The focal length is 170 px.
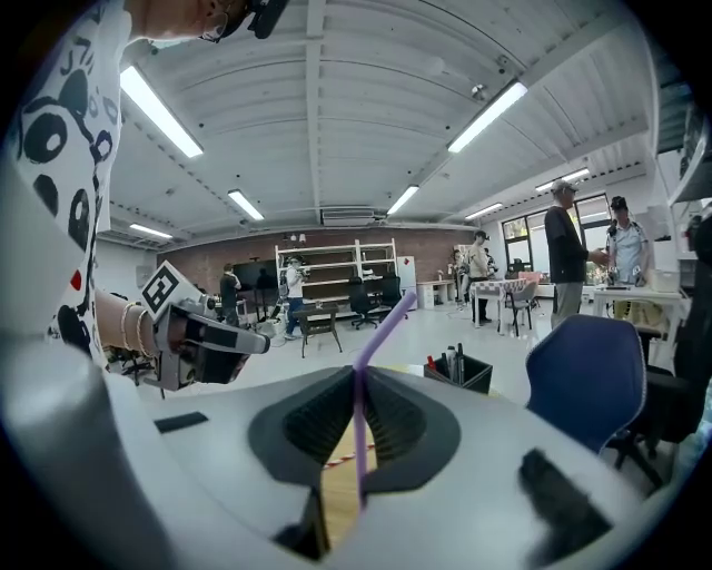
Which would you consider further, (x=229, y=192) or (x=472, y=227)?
(x=472, y=227)

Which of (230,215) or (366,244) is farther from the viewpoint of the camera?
(366,244)

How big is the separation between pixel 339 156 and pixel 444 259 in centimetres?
446.0

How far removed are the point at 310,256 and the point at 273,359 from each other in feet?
9.449

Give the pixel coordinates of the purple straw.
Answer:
(383, 331)

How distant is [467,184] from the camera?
3094 mm

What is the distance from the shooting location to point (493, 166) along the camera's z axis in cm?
232.0

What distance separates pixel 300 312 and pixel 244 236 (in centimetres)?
353.4

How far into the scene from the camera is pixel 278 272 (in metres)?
4.100

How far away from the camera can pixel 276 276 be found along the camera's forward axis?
4278mm

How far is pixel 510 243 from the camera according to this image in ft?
14.120

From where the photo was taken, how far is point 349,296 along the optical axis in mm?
3910

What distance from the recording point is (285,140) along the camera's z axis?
1.775 meters

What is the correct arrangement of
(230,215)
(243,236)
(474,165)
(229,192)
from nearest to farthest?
1. (229,192)
2. (474,165)
3. (230,215)
4. (243,236)

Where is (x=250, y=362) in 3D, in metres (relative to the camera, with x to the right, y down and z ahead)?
(-1.633, 1.191, 2.178)

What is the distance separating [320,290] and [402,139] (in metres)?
3.801

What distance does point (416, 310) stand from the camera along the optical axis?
4.672 metres

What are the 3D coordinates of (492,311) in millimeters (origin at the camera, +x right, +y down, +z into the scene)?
(3221, 644, 3382)
